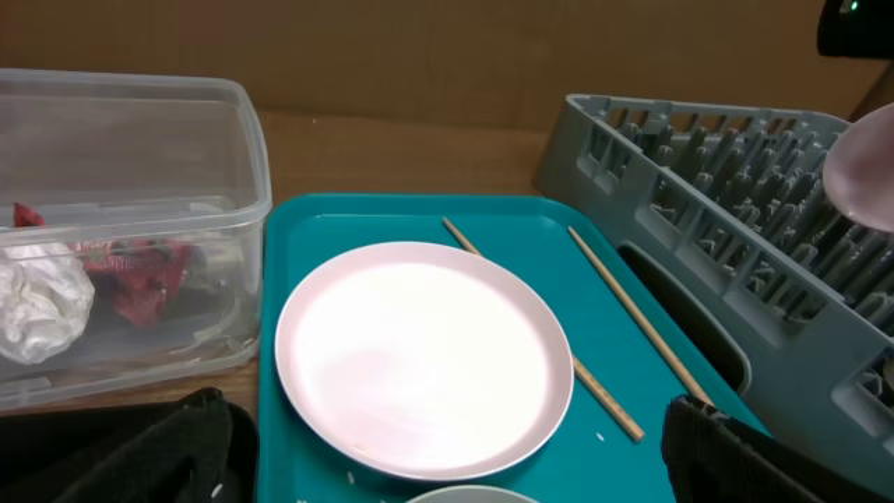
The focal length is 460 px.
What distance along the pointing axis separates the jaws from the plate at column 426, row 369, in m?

Something like 0.154 meters.

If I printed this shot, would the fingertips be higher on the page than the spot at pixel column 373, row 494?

Yes.

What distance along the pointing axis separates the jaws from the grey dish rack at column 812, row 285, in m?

Something like 0.169 meters.

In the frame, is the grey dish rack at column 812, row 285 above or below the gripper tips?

In the frame, the grey dish rack at column 812, row 285 is above the gripper tips.

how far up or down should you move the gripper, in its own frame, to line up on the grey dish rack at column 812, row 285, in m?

It's 0.067 meters down in the gripper's frame.

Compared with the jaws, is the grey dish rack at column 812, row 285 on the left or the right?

Easy: right.

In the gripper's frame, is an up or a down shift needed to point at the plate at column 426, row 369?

Move down.

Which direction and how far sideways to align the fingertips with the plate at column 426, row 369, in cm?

That's 1.3 centimeters left.

